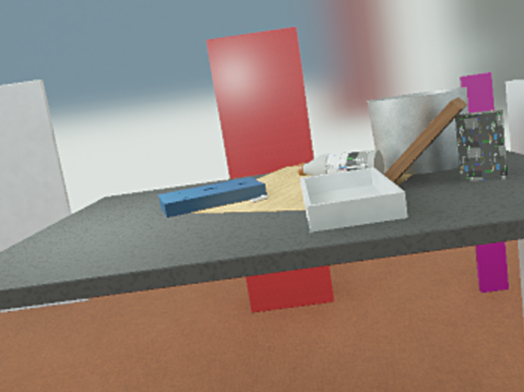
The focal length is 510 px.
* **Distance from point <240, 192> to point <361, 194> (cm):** 27.2
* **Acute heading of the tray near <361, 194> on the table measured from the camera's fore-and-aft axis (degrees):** 4
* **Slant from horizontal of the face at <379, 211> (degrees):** 90
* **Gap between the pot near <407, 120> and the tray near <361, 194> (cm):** 11.9
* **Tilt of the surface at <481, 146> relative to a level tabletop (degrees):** 90
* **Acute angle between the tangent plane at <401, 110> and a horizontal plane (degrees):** 88
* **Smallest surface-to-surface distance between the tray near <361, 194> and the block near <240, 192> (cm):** 9.9
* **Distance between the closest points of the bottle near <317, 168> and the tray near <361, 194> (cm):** 4.8
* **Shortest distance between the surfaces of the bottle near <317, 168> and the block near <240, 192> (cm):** 10.1
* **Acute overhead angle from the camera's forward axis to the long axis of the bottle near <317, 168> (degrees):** 56
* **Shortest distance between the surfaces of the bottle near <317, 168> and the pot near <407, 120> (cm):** 1.9
